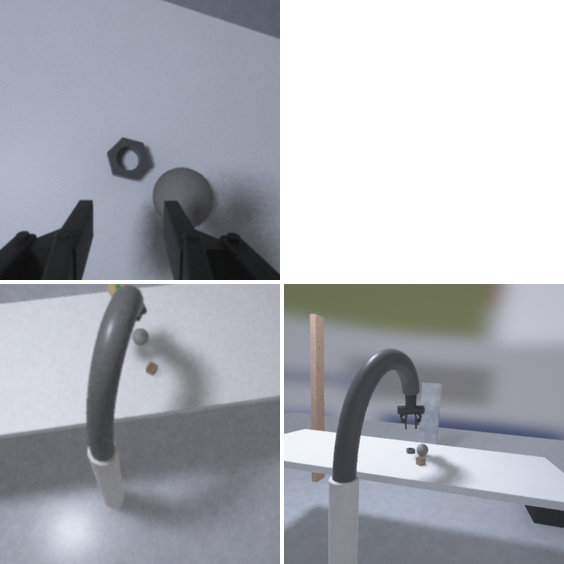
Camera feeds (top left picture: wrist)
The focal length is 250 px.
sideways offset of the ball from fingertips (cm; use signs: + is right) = 4.8
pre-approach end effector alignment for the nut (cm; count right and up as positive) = 0.8, 1.0
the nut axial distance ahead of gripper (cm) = 12.9
